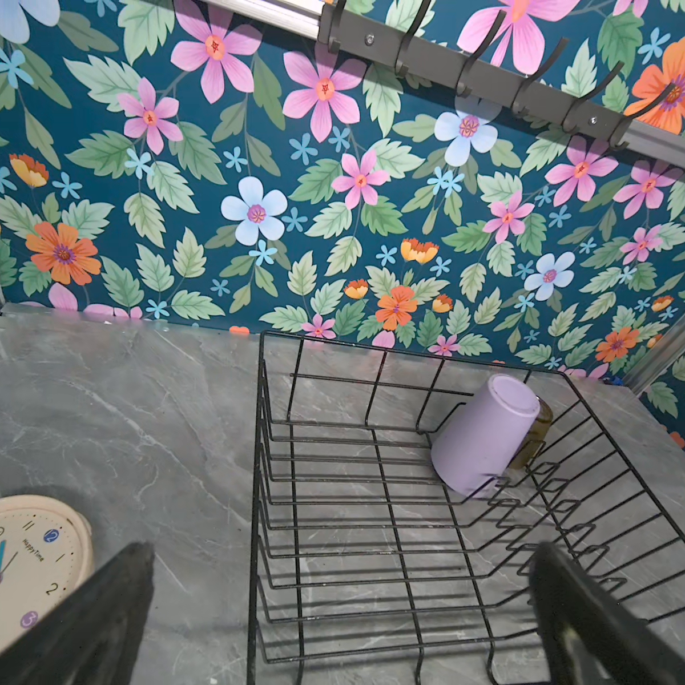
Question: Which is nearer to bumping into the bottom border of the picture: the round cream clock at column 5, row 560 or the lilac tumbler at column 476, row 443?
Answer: The round cream clock

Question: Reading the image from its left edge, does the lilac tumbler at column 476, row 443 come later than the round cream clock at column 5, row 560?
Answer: Yes

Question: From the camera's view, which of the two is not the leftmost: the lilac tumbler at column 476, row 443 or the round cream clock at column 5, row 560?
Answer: The lilac tumbler

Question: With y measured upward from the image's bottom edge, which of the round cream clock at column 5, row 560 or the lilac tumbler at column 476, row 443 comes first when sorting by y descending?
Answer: The lilac tumbler

